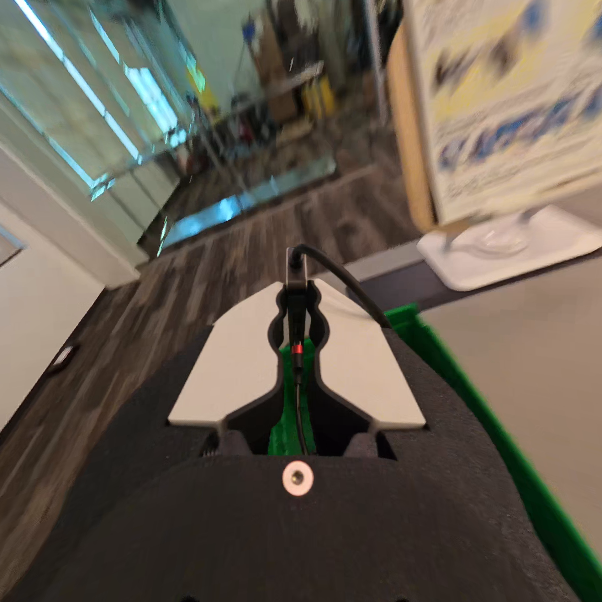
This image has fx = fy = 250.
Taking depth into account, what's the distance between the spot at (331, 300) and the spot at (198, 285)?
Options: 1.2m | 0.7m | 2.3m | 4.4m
2.3m

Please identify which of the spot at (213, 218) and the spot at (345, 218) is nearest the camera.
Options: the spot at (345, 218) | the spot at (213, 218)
the spot at (345, 218)

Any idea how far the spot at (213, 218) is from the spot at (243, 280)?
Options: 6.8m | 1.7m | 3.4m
1.7m

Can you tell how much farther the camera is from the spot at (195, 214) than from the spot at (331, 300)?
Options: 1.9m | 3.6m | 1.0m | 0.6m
3.6m

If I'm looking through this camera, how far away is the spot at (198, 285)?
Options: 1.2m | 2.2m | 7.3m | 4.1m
2.2m

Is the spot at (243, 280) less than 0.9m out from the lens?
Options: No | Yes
No

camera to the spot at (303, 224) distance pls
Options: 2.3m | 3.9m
2.3m

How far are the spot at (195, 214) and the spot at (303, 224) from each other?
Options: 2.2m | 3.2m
2.2m

